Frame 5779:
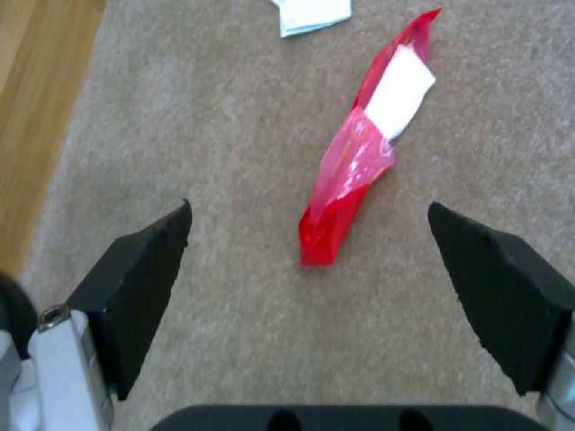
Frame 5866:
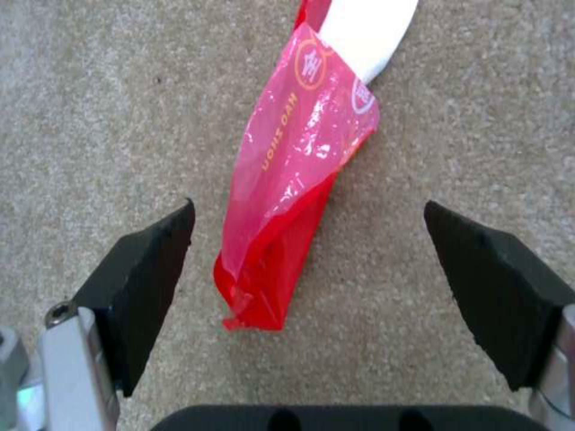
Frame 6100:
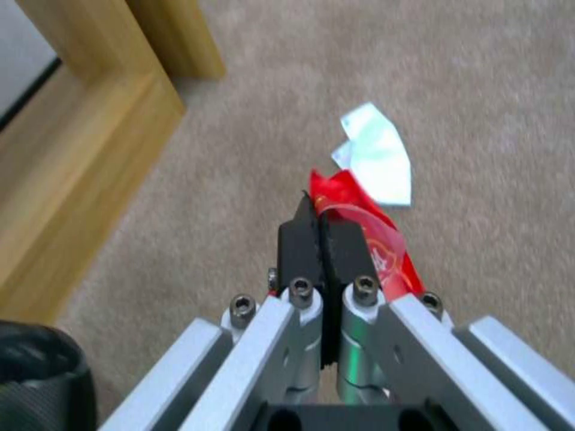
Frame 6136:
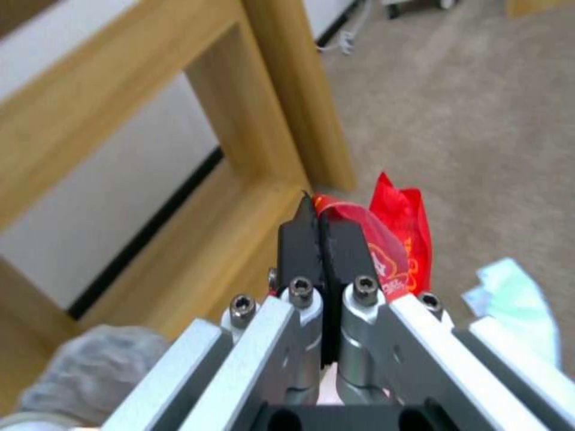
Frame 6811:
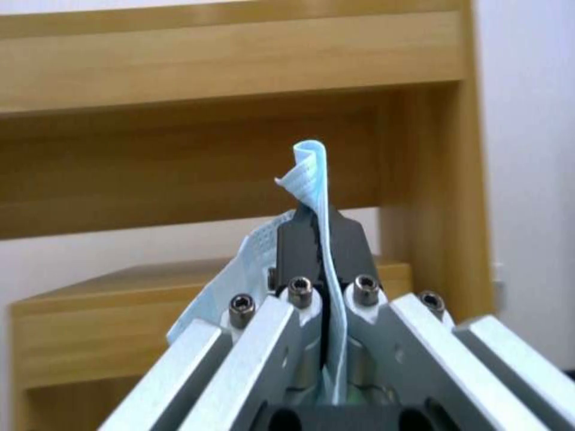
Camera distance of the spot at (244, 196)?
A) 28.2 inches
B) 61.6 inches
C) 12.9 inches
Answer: A) 28.2 inches
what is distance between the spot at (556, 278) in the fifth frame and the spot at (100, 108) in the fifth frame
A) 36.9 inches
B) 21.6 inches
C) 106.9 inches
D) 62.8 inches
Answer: D) 62.8 inches
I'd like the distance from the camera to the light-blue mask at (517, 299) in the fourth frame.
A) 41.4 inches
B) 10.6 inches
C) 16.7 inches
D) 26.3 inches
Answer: C) 16.7 inches
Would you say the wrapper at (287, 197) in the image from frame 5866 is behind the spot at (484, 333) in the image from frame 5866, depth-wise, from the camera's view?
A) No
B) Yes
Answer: B) Yes
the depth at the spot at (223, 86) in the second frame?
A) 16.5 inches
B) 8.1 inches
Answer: B) 8.1 inches
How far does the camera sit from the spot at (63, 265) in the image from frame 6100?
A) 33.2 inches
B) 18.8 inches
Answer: B) 18.8 inches
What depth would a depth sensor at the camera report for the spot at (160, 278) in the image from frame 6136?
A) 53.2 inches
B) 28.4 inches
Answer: B) 28.4 inches
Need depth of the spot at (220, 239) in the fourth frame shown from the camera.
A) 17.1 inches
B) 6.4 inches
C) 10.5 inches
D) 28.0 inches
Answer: D) 28.0 inches
